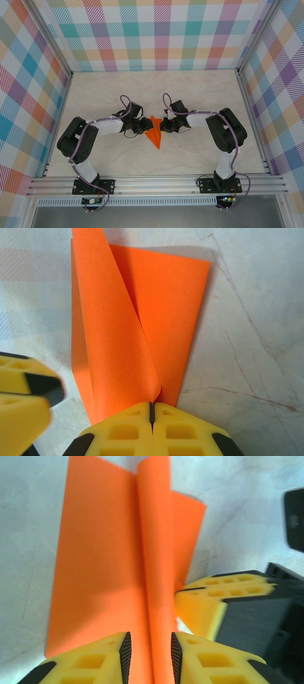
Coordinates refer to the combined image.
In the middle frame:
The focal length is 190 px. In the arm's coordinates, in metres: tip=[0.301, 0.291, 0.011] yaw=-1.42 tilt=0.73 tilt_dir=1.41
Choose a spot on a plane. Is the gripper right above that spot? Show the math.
Plane: at (176, 308)
Where the gripper would land: (156, 410)
Gap right in the picture ≈ 0.013 m
Gap up in the picture ≈ 0.052 m
Picture right, in the arm's axes = (cos(yaw), sin(yaw)) = (cos(-1.42), sin(-1.42)) = (0.150, -0.989)
Picture up, in the arm's axes = (-sin(yaw), cos(yaw)) = (0.989, 0.150)
Move = gap right × picture right + gap up × picture up = 0.013 × (0.150, -0.989) + 0.052 × (0.989, 0.150) = (0.053, -0.005) m
Target = tip + move = (0.301, 0.291) + (0.053, -0.005) = (0.354, 0.286) m
Length of the move = √(0.053² + (-0.005)²) = 0.053 m
Lined up (within 0.02 m)? 0.053 ≥ 0.02, so no
